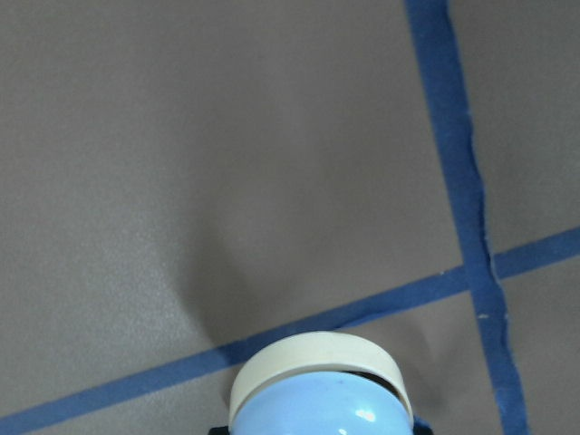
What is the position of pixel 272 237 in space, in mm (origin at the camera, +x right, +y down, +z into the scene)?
(-6, 6, 136)

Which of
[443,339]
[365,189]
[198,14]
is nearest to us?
[198,14]

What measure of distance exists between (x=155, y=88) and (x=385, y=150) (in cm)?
6.8

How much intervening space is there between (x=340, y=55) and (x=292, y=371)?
97mm

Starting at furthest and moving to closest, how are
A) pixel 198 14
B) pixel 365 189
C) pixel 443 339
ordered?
pixel 443 339 > pixel 365 189 > pixel 198 14

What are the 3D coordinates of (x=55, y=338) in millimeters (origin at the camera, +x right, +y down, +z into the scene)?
(-84, 42, 151)

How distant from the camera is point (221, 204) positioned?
0.131 meters

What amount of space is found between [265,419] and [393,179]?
82mm

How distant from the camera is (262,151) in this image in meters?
0.125

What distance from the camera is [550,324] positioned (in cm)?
15.5

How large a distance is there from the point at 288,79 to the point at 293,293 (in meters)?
0.071

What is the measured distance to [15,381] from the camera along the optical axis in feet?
0.517

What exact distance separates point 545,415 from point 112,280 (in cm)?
17.7

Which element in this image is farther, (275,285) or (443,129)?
(275,285)

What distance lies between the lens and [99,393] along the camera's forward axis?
161 mm

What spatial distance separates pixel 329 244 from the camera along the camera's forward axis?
0.452 ft

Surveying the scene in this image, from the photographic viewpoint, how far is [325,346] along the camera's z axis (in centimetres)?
14.0

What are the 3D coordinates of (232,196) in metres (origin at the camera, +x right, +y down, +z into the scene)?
(-0.018, -0.007, 0.130)

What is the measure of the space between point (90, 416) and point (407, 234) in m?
0.142

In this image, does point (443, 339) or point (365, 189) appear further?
point (443, 339)

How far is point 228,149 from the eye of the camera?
0.407 feet

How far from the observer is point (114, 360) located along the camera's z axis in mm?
156

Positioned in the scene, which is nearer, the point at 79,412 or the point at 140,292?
the point at 140,292
